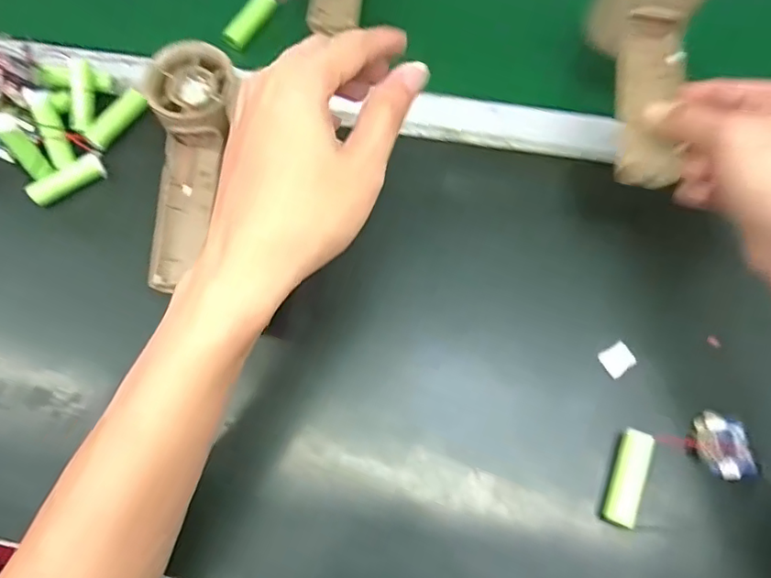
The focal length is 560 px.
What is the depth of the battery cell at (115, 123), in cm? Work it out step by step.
Edge pixels: (90, 145), (141, 94)
Real span ≈ 5.1 cm
Apparent span = sqrt((141 - 90)^2 + (145 - 94)^2) = 72 px
Depth = focal length * real span / apparent span = 560 * 5.1 / 72 = 39.7 cm
